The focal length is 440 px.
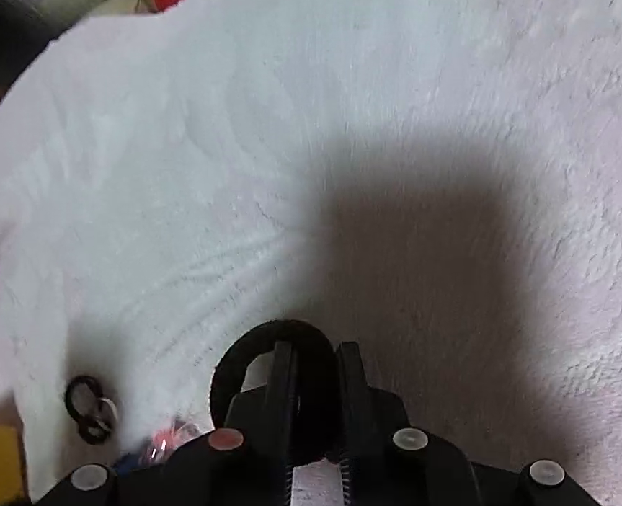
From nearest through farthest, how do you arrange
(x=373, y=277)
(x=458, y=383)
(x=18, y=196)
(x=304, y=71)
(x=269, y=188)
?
(x=458, y=383) < (x=373, y=277) < (x=269, y=188) < (x=304, y=71) < (x=18, y=196)

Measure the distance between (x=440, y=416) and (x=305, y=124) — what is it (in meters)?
0.154

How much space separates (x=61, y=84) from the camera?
46.7 cm

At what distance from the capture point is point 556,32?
6.11 inches

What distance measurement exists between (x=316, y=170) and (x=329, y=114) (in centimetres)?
3.3

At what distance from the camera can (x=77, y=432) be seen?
250 mm

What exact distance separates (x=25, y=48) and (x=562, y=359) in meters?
1.155

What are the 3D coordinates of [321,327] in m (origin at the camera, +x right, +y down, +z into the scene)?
(0.004, 0.029, 0.173)

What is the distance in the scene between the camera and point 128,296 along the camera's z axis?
259mm

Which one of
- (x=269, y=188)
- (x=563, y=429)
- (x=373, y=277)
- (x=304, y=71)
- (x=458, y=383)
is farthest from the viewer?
(x=304, y=71)

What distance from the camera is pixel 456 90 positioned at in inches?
6.92

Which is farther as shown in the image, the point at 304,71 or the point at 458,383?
the point at 304,71

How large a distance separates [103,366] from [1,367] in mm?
247

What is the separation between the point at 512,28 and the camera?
0.555 ft

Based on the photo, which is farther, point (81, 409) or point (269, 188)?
point (81, 409)

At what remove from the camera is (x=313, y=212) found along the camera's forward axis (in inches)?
7.72

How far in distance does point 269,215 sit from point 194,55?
0.706ft

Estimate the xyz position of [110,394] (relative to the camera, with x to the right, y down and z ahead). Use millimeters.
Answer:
(-119, 85, 237)

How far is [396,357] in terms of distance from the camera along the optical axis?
152 millimetres

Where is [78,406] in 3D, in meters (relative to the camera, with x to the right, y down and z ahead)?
(-0.151, 0.102, 0.249)

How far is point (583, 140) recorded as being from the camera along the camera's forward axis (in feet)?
0.449

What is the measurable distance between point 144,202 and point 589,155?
0.873 ft

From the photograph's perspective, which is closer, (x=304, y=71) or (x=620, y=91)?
(x=620, y=91)
